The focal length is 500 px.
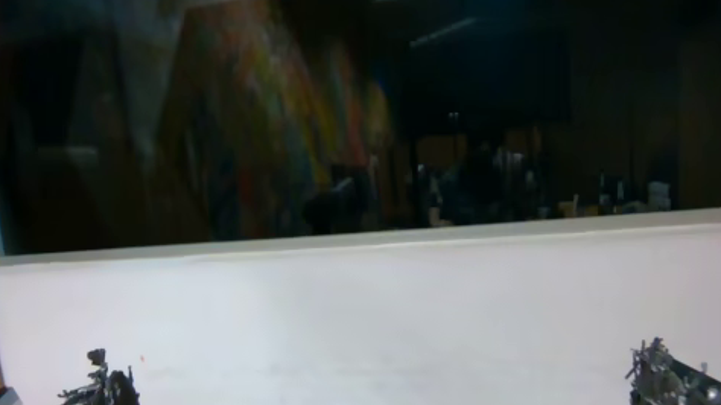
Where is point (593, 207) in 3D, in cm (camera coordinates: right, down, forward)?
(38.4, 0.9, 80.0)

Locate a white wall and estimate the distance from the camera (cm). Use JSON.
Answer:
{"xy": [394, 337], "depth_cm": 82.6}

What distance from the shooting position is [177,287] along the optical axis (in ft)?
3.045

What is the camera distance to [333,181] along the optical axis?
0.915 m

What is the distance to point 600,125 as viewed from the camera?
0.794 metres

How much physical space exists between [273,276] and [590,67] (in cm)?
63.6

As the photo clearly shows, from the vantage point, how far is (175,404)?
0.954m

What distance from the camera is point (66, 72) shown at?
3.395 ft

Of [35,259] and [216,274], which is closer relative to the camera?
[216,274]

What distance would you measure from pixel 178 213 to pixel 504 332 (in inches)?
26.05

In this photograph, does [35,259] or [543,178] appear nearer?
[543,178]

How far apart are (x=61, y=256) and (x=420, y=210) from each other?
2.466ft

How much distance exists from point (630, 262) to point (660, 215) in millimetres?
83

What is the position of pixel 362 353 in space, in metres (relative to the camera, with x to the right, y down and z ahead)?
(0.004, 0.263, 0.844)

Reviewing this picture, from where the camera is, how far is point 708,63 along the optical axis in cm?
74.8

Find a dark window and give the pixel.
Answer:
(394,93)

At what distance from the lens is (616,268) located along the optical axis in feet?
2.407

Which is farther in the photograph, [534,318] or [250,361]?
[250,361]

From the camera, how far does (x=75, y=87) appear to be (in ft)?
3.389
